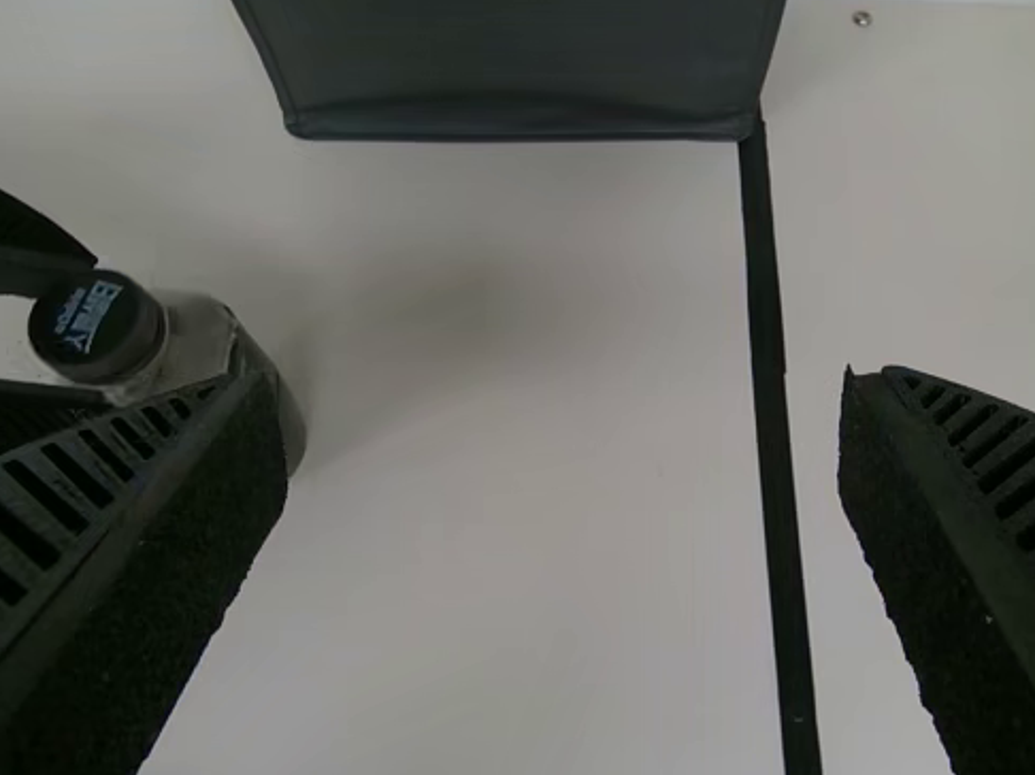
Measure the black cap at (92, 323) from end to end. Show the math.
True size ≈ 4.0 cm
Edge pixels: (55, 286), (138, 369)
Size in the image = √((138 − 55)² + (369 − 286)²) = 117 px
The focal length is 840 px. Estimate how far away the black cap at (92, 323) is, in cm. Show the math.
Depth = focal length × true size ÷ size in the image = 840 × 4.0 ÷ 117 = 28.7 cm
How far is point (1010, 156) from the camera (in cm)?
54.5
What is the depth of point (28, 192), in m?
0.504
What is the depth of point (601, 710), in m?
0.395
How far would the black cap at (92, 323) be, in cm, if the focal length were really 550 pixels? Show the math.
Depth = focal length × true size ÷ size in the image = 550 × 4.0 ÷ 117 = 18.8 cm
